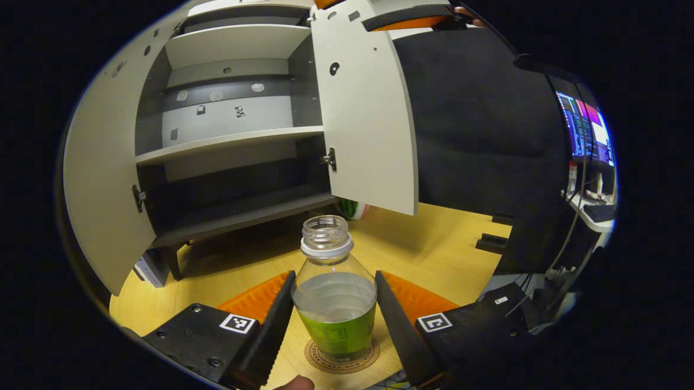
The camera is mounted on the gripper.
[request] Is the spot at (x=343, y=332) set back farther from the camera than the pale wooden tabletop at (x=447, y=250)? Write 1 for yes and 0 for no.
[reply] 0
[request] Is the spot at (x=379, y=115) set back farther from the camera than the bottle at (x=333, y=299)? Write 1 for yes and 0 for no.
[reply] 1
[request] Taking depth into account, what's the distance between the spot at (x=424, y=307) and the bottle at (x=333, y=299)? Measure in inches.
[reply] 2.3 inches.
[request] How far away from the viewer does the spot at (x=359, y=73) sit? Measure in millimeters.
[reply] 283 millimeters.
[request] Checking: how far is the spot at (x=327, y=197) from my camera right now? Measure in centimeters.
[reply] 47.3 centimeters.
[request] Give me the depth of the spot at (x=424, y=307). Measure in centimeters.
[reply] 8.6 centimeters.
